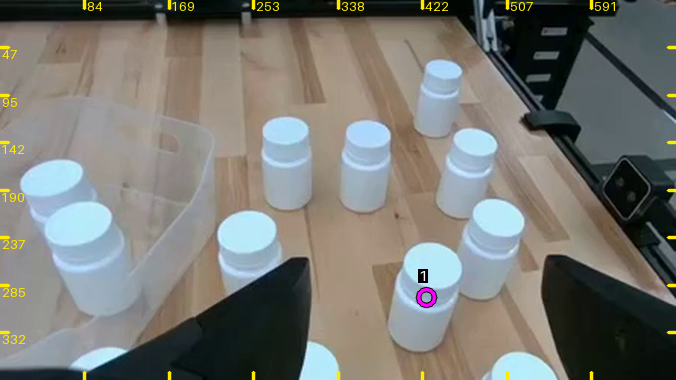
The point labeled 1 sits 7.4in from the gripper's fingertips.
